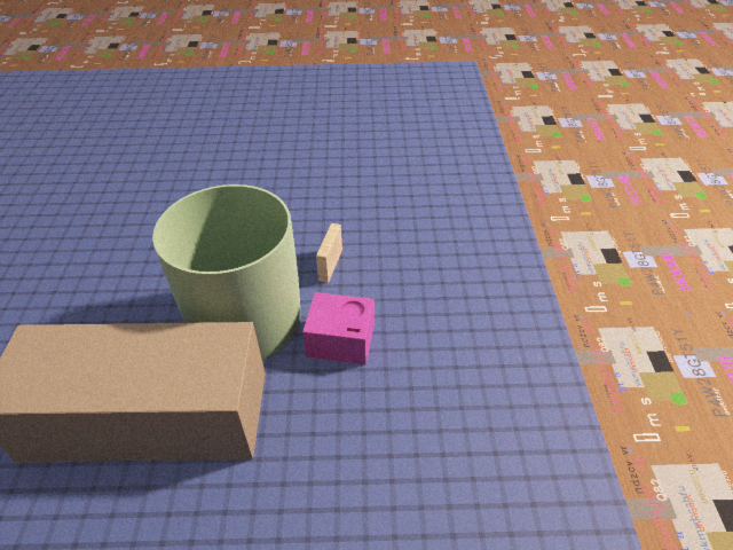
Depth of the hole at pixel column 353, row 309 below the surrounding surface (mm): 4
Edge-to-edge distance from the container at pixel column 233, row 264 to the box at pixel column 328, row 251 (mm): 36
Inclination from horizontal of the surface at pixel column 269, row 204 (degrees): 90
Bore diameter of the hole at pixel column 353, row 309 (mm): 25
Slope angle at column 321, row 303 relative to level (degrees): 0
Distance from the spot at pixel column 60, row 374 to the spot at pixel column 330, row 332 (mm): 252
